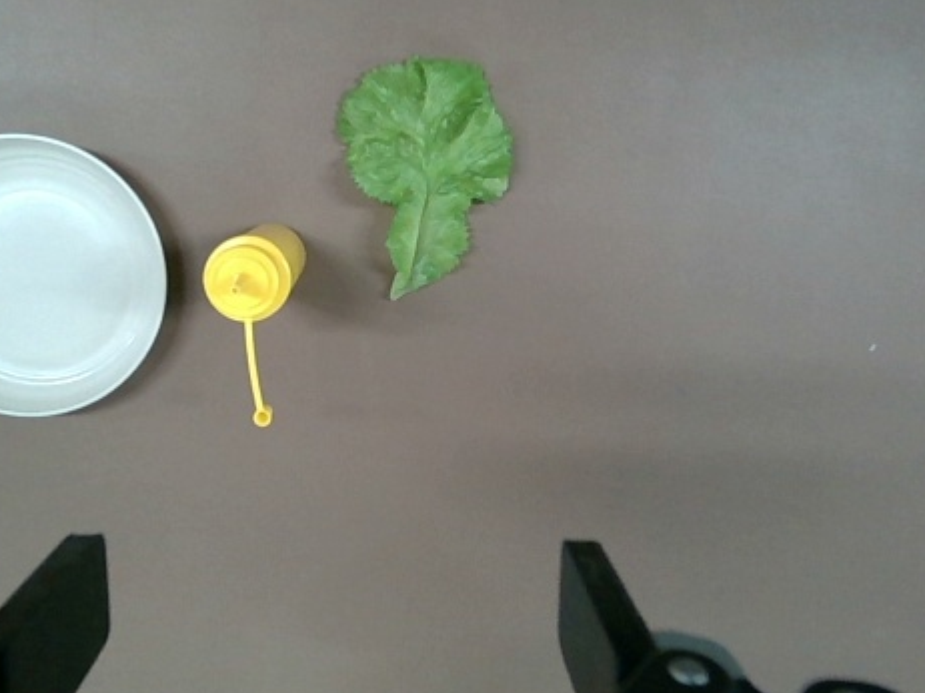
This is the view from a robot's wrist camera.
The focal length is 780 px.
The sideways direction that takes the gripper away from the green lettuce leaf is left.
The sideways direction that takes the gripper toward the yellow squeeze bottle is left.
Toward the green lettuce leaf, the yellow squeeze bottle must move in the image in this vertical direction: up.
